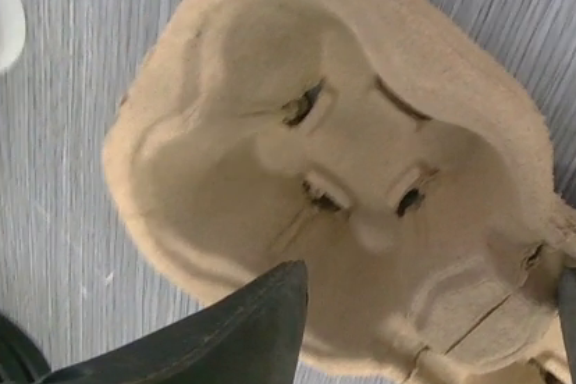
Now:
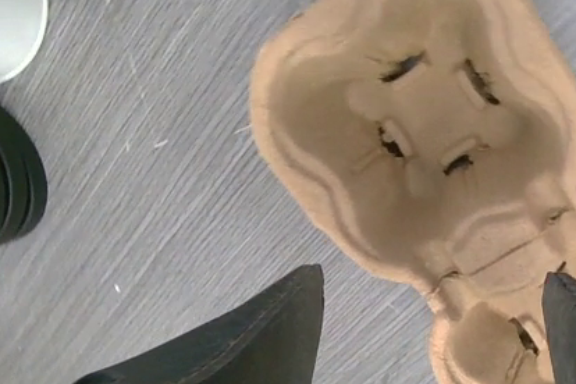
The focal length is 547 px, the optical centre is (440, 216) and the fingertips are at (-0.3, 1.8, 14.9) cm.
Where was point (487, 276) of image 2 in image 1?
[465, 349]
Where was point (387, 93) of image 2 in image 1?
[299, 140]
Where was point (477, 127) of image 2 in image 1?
[418, 151]
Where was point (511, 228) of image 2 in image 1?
[476, 291]
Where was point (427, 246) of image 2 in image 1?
[389, 322]
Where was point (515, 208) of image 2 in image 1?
[475, 263]
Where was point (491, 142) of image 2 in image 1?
[440, 165]
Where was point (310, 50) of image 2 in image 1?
[159, 136]
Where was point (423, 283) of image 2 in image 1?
[394, 369]
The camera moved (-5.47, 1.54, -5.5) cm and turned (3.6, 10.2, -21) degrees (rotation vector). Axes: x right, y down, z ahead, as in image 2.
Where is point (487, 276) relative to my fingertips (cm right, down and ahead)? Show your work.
Same point in image 1: (465, 349)
Lens distortion: small
With the camera's turn undone = (465, 349) rotated by (-3.6, -10.2, 21) degrees = (311, 370)
Parallax in x = 311 - 487 = -176 px
Pixels from centre = 311 - 440 = -129 px
Depth = (focal length · move right - pixels from centre · move ahead) / parallax = (547 · (-5.47) - (-129) · (-5.5)) / (-176) = (-2992.09 - 709.5) / (-176) = -3701.59 / (-176) = 21.0 cm
Right of the camera = (x - centre x) · depth / focal length = (487 - 440) · 21.0 / 547 = 1.8 cm
Down from the camera = (y - centre y) · depth / focal length = (276 - 216) · 21.0 / 547 = 2.3 cm
Offset = (right, down, depth) - fingertips = (1.8, 2.3, 21.0) - (-0.3, 1.8, 14.9) = (2.1, 0.5, 6.1) cm
Between the fingers? no
